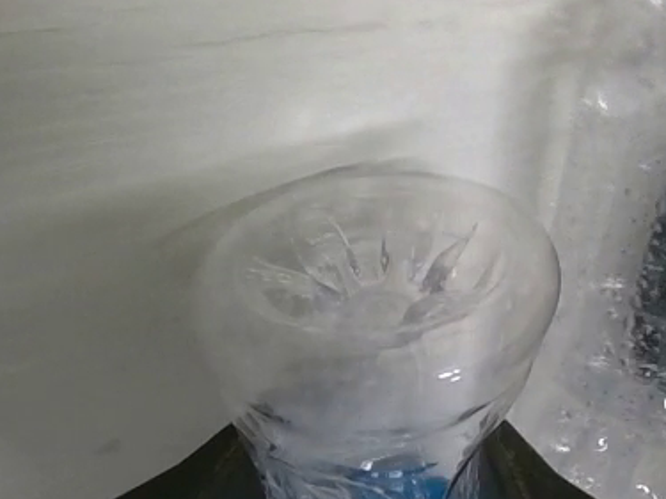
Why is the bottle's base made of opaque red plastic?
The base isn't opaque red; it's clear and see-through.
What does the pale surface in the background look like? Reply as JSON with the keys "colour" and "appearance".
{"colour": "whitish grey", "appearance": "mostly smooth, with faint streaks"}
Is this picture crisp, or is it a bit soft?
It's rather soft and blurry, with little fine detail.
